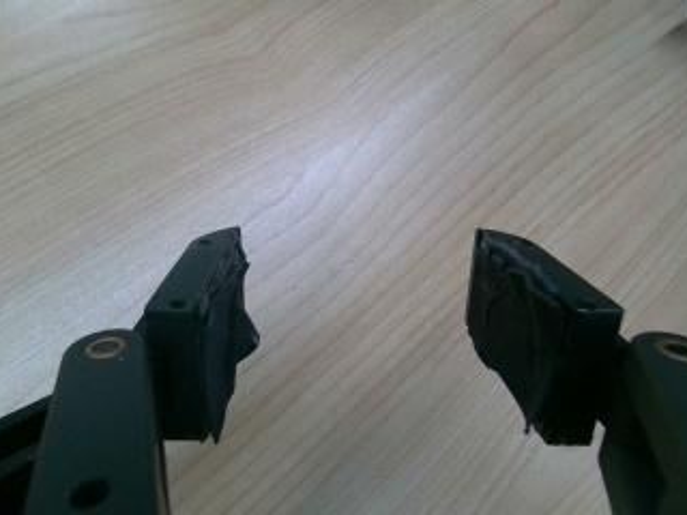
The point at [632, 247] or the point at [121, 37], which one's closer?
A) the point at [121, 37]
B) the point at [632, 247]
A) the point at [121, 37]
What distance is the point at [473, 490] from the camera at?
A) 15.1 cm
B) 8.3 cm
A) 15.1 cm
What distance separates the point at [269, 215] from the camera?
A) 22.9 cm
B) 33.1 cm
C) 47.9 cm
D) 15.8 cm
D) 15.8 cm
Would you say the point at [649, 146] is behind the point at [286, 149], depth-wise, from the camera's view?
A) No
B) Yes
B) Yes
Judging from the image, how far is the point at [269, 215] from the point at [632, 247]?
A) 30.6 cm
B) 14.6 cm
B) 14.6 cm
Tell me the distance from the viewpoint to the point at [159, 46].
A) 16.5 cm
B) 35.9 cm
A) 16.5 cm
